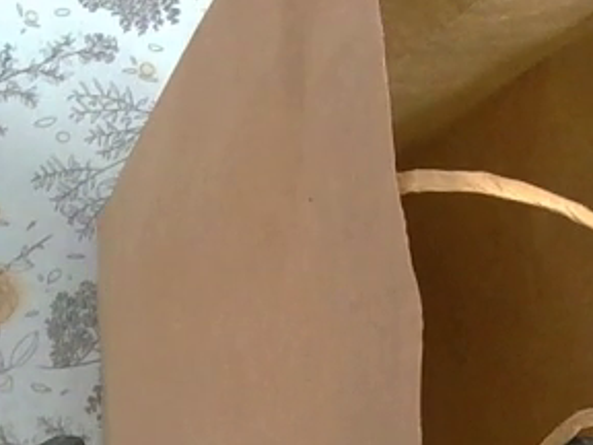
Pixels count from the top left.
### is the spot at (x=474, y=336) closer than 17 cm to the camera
nope

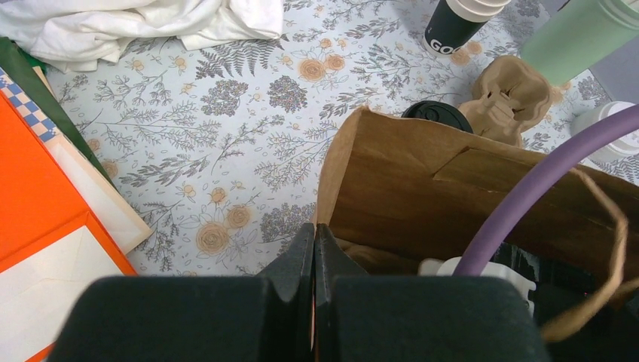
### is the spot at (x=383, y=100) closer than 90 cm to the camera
yep

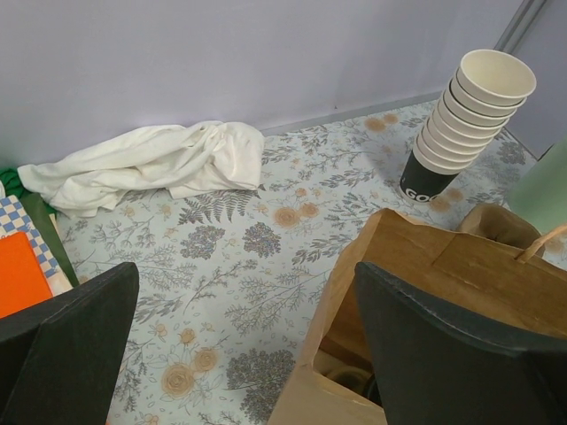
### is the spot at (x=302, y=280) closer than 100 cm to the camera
yep

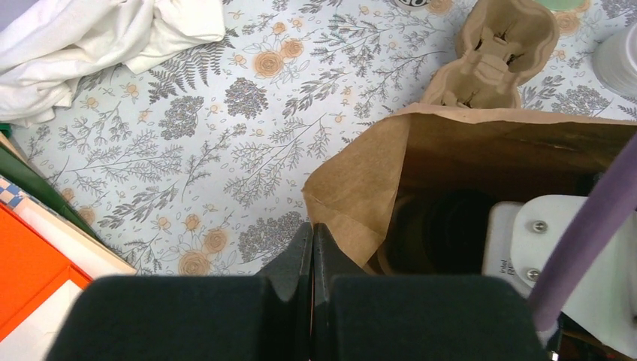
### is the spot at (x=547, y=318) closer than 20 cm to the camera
yep

